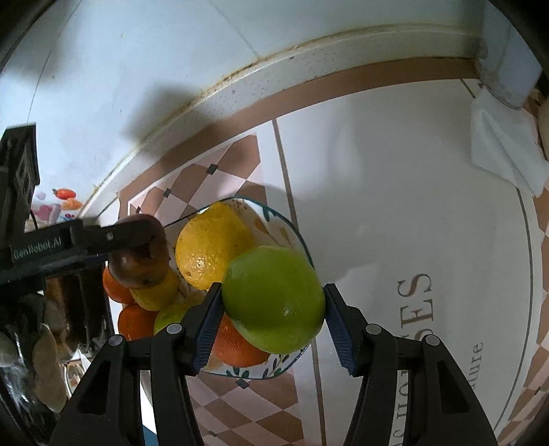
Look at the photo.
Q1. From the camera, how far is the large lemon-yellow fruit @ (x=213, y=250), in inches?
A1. About 5.2 inches from the camera.

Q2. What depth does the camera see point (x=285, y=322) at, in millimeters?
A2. Its depth is about 85 millimeters.

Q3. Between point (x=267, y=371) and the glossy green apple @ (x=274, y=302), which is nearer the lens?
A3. the glossy green apple @ (x=274, y=302)

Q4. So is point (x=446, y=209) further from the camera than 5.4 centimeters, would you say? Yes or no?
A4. yes

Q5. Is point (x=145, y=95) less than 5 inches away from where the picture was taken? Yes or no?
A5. no

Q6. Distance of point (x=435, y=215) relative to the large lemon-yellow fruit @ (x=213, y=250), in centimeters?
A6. It comes to 16.4 centimeters.

